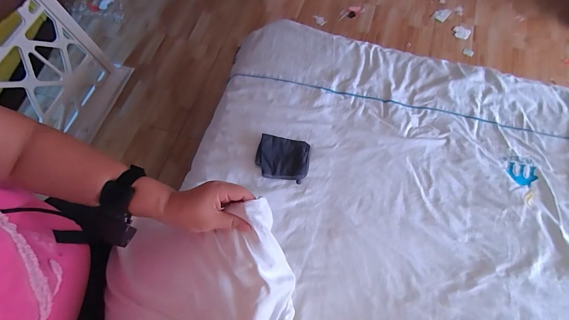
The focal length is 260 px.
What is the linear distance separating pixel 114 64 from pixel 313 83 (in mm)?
1426

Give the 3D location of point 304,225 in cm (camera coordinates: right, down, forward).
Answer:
(5.5, 17.7, 71.6)

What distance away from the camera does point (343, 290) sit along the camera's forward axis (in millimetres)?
656

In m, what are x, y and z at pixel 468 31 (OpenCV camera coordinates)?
(1.152, -0.806, 1.648)

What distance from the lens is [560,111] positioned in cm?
81.1

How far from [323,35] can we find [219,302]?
2.883 feet

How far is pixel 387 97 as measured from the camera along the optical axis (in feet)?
2.751

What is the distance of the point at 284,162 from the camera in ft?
2.467

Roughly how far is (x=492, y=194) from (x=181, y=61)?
1643 mm

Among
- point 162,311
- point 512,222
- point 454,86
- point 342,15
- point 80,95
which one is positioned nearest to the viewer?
point 162,311

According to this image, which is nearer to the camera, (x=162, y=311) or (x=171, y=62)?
(x=162, y=311)

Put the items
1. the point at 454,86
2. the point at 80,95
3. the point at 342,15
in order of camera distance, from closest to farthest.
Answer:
the point at 454,86 → the point at 80,95 → the point at 342,15

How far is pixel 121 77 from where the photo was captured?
1.624m

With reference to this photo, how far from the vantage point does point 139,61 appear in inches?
66.62

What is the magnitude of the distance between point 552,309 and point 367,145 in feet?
1.925

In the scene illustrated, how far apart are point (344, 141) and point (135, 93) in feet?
4.404

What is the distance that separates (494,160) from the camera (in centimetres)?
77.0

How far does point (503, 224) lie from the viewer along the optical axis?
704 mm

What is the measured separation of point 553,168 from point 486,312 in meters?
0.463

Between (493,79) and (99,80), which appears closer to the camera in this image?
(493,79)

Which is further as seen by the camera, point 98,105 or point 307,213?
point 98,105

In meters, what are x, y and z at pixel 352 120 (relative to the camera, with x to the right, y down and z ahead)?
(0.211, -0.123, 0.822)

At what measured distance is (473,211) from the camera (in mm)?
722
